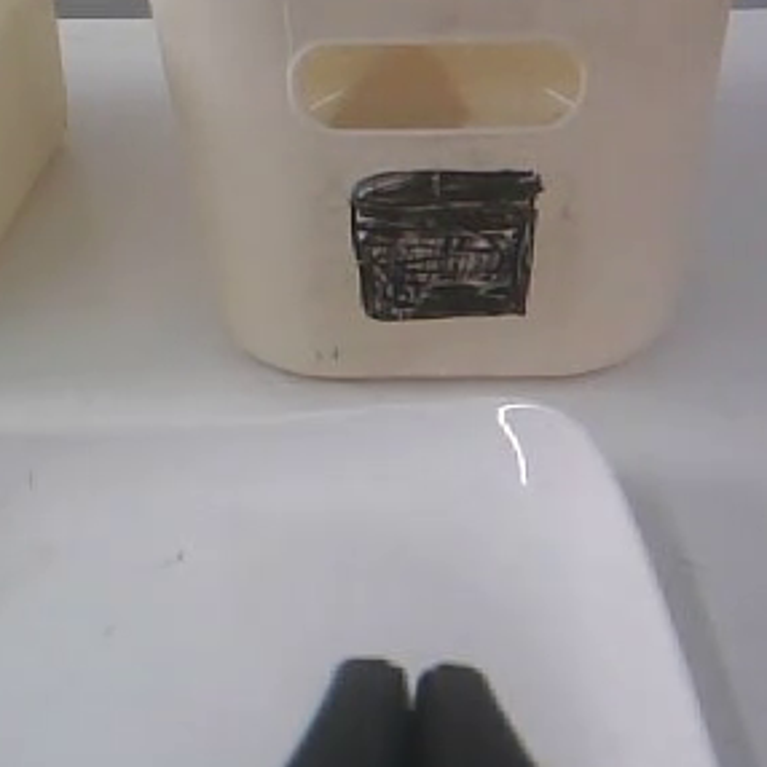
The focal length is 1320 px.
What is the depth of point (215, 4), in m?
0.346
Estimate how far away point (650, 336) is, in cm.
44.9
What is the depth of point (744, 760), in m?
0.317
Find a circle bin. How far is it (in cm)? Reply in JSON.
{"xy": [443, 22], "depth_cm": 33.6}
